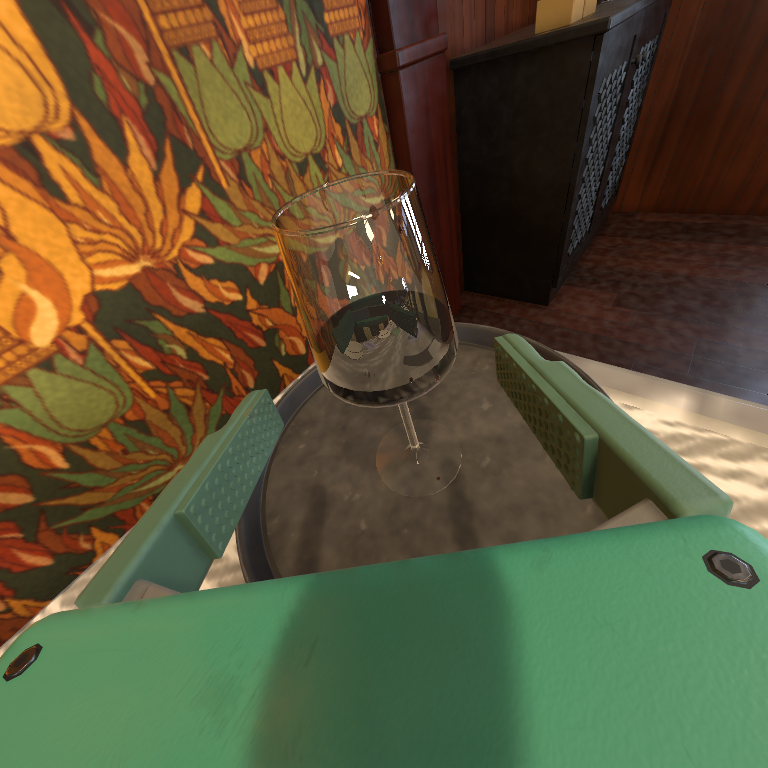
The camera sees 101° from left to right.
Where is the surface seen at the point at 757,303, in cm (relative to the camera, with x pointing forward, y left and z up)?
(127.0, -151.2, 32.6)

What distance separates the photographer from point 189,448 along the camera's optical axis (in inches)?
33.89

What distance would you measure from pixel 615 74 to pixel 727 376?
1.11 m

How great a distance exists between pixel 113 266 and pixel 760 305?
7.034 ft

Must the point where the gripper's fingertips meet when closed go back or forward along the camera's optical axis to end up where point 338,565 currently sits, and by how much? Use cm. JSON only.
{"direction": "forward", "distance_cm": 10.5}

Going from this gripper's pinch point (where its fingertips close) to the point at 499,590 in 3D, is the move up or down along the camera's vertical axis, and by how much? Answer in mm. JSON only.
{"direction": "down", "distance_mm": 25}

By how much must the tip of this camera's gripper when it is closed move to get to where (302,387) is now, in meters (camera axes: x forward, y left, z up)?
(0.239, 0.099, -0.004)

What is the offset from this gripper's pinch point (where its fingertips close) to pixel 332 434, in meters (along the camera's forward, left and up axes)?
(0.196, 0.055, -0.055)

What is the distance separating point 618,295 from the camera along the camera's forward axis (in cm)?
148.5

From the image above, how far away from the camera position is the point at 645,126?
1.68 metres

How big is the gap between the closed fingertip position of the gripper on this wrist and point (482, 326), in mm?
267

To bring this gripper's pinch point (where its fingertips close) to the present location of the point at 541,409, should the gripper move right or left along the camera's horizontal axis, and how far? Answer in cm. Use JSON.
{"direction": "right", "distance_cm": 5.0}

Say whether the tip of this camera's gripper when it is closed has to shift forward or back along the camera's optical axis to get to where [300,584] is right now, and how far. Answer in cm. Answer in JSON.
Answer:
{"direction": "back", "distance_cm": 10.0}

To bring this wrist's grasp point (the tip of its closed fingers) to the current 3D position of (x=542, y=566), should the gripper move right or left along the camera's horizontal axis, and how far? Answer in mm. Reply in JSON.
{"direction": "right", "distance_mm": 22}

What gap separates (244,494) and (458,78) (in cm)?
159.0

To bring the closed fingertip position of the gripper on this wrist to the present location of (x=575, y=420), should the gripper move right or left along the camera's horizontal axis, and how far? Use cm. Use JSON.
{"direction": "right", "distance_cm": 5.0}

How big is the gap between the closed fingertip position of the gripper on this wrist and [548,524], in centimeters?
18.8

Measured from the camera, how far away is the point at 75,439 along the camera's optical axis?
66.3cm

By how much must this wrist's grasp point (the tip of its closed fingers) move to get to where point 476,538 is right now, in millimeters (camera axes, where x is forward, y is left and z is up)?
(96, -73, -119)

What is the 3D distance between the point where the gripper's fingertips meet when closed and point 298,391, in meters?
0.26
